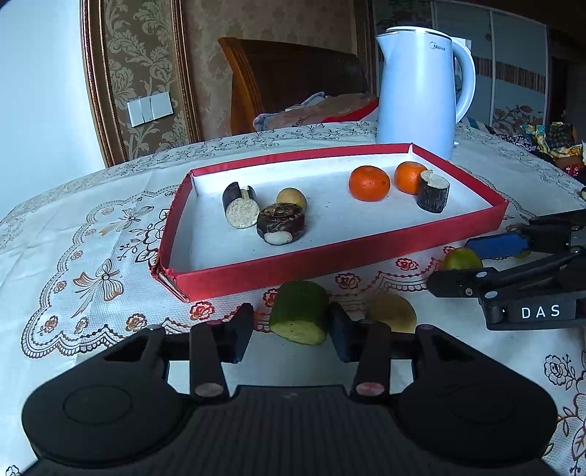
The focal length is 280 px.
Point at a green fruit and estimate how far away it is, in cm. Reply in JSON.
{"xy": [297, 318], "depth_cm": 13.6}
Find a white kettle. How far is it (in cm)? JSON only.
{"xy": [420, 111], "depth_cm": 36.9}
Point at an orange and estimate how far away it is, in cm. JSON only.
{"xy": [369, 184], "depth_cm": 26.7}
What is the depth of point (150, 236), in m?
0.260
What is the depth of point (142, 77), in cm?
69.8
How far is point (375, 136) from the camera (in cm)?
51.5
